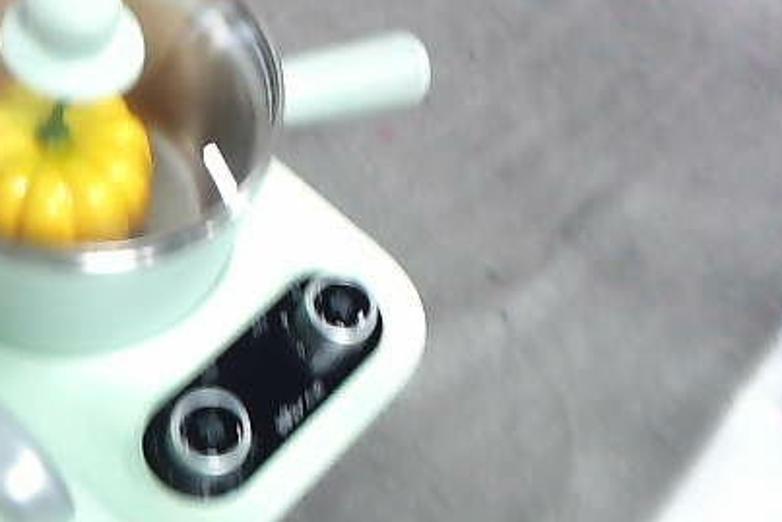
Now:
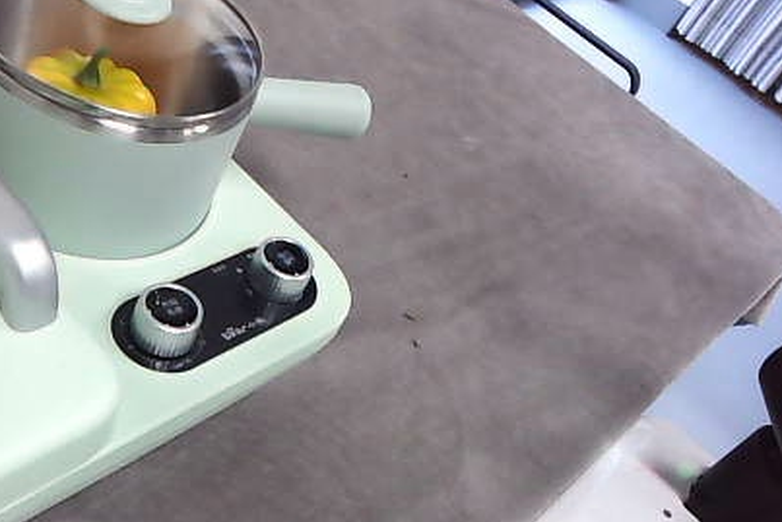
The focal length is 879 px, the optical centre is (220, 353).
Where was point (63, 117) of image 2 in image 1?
[31, 271]
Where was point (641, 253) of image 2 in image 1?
[773, 94]
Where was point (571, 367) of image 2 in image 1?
[693, 294]
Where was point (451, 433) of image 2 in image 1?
[555, 429]
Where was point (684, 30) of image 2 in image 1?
out of view
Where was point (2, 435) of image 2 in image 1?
out of view
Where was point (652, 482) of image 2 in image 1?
out of view
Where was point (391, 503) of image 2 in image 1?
out of view
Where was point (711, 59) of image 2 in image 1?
out of view
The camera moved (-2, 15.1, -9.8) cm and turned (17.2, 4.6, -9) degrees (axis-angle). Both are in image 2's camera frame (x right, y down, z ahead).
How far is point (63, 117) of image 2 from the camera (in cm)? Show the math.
Match in image 1: (31, 271)
Lens distortion: small
With the camera's turn undone = (31, 271) rotated by (-17.2, -4.6, 9) degrees = (-53, 502)
Shift in y = 502 - 117 = 385 px
Pixels from centre = 502 - 353 = 149 px
Depth = (focal length * move down - pixels from centre * move ahead) / shift = (879 * 15.1 - 149 * (-9.8)) / 385 = (13272.9 - (-1460.2)) / 385 = 14733.1 / 385 = 38.3 cm
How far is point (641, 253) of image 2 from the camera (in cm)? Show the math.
Match in image 1: (773, 94)
Lens distortion: small
With the camera's turn undone = (773, 94) rotated by (-17.2, -4.6, 9) degrees = (677, 446)
Shift in y = 446 - 253 = 193 px
Pixels from centre = 446 - 353 = 93 px
Depth = (focal length * move down - pixels from centre * move ahead) / shift = (879 * 15.1 - 93 * (-9.8)) / 193 = (13272.9 - (-911.4)) / 193 = 14184.3 / 193 = 73.5 cm
